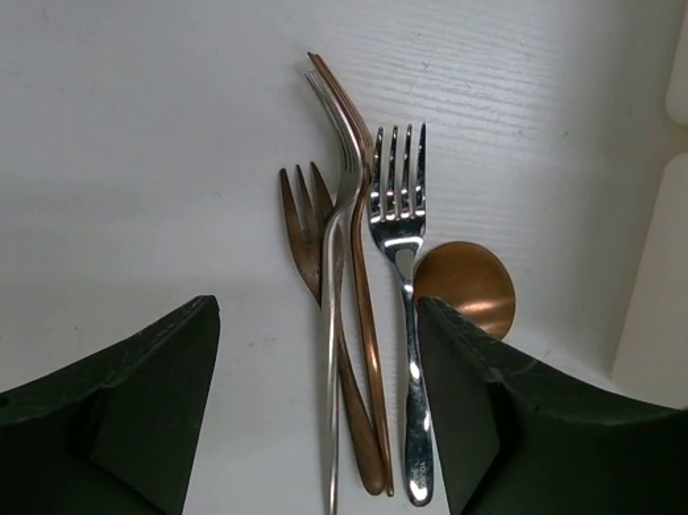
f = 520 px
Q1. Can you tell me which is farther away, point (137, 377) or point (177, 194)? Tell me briefly.
A1. Point (177, 194).

Q2. Can you tell me which is farther away, point (613, 373) or point (57, 9)? Tell me briefly.
A2. Point (613, 373).

Q3. Can you tell me which is farther away, point (136, 469) or point (257, 419)? Tell me briefly.
A3. Point (257, 419).

Q4. I'd like the distance from the camera to point (276, 145). (Unit: cm) Round it. Tell me briefly.
A4. 23 cm, roughly.

Q5. Judging from the image, how far is point (613, 373) from point (136, 469) in cm? Round it. Answer in a sentence.
A5. My estimate is 25 cm.

